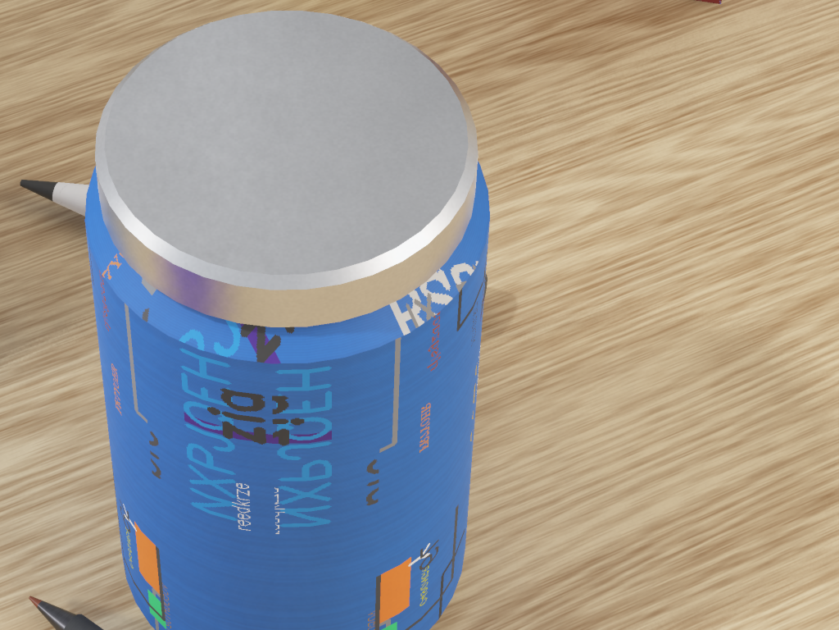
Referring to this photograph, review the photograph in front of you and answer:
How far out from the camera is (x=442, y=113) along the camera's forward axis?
0.497 m

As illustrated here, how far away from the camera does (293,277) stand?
18.48 inches

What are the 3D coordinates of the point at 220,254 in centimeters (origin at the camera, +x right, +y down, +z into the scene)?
(-3.7, -1.1, 47.2)

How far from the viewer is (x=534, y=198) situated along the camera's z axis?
0.678 m

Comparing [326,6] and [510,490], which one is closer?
[510,490]

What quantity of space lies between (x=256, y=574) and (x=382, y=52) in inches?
4.55

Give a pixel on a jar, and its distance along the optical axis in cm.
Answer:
[289,324], 47.7 cm

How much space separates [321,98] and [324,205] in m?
0.029

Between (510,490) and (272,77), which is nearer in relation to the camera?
(272,77)

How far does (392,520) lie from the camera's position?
0.534 metres

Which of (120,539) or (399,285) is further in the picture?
(120,539)

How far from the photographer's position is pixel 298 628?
0.554 metres

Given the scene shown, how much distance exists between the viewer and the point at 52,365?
63.7 cm

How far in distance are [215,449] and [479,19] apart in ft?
0.816

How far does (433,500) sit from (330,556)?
2.6 cm

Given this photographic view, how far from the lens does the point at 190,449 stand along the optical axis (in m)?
0.510

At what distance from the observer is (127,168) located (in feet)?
1.591

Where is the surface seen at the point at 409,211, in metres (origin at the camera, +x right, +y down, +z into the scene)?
(-0.002, -0.020, 0.480)
